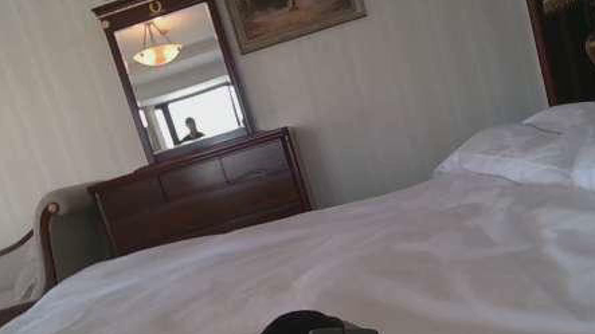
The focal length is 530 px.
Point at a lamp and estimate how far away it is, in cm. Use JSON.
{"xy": [155, 52], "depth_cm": 316.6}
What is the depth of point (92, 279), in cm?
120.8
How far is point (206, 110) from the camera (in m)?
3.228
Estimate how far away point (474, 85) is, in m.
3.196
